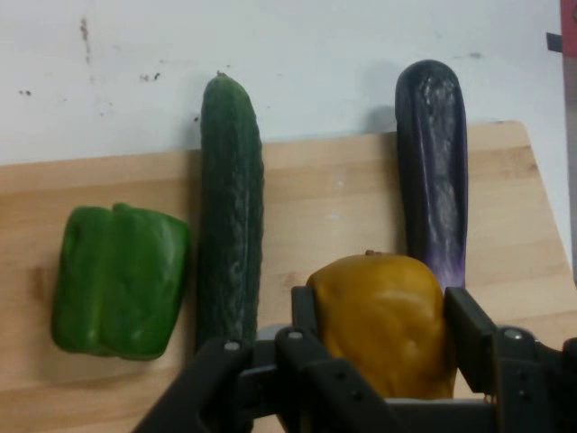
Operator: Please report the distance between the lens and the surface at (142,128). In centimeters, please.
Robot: Around 37 centimeters.
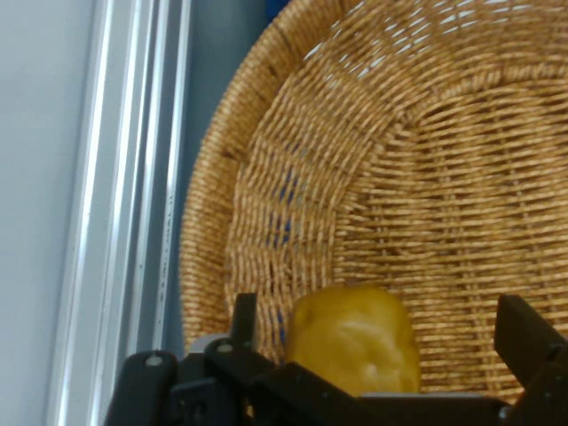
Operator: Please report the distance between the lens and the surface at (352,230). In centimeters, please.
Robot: Around 26 centimeters.
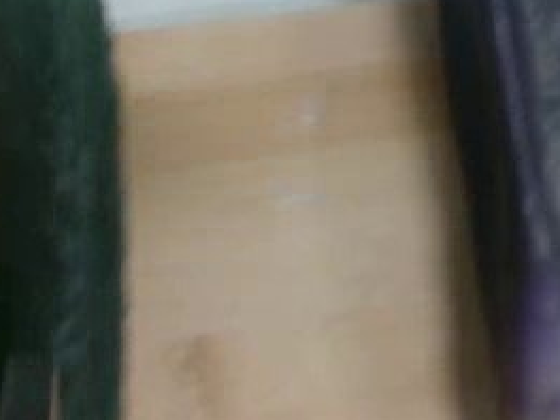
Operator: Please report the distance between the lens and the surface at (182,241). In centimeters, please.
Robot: Around 35 centimeters.
